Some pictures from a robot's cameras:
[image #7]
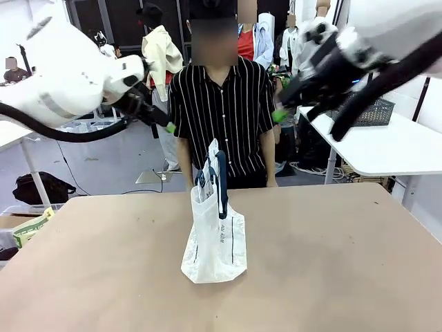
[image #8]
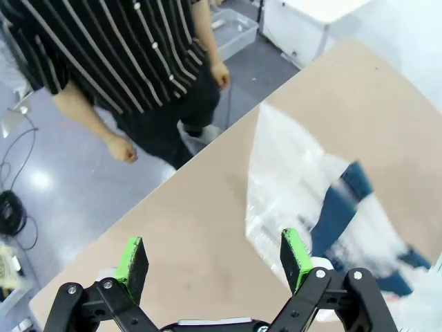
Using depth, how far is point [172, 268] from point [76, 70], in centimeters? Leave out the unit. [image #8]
46
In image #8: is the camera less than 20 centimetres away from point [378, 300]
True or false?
True
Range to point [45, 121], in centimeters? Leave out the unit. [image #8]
172
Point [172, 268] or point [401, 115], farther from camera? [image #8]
point [401, 115]
